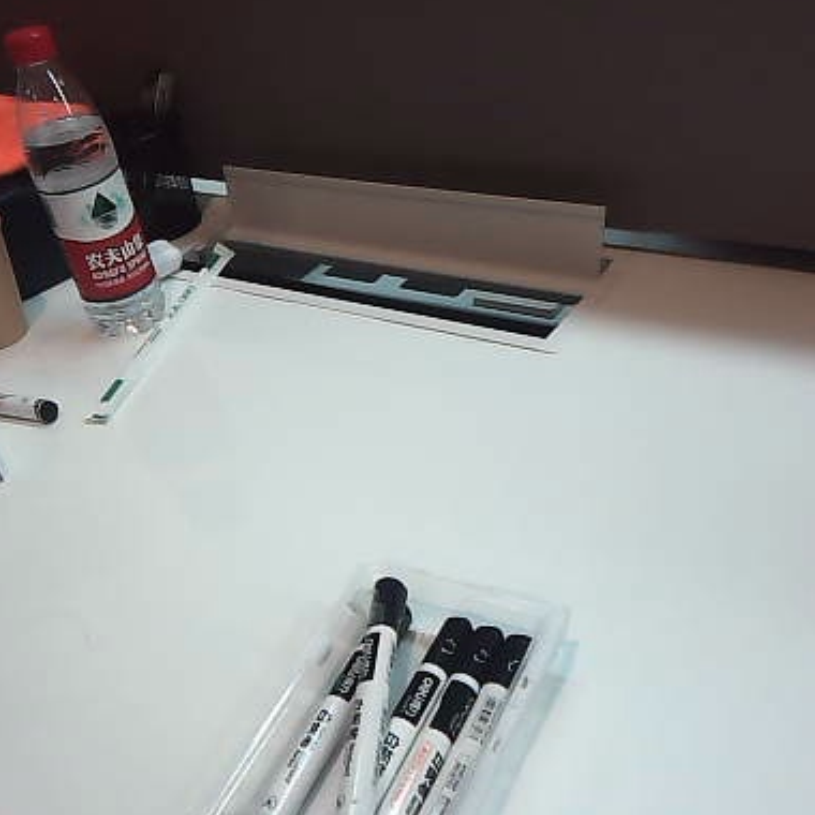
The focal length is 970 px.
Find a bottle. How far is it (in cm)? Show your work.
Position in the image: (71, 157)
Endpoints: (25, 28), (131, 330)
Apparent size = sqrt((131 - 25)^2 + (330 - 28)^2) = 320 px
Physical size ≈ 22.4 cm
Distance = focal length * physical size / apparent size = 970 * 22.4 / 320 = 67.9 cm
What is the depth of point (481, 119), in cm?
75.2
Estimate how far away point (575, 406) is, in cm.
61.5
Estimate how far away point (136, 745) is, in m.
0.462
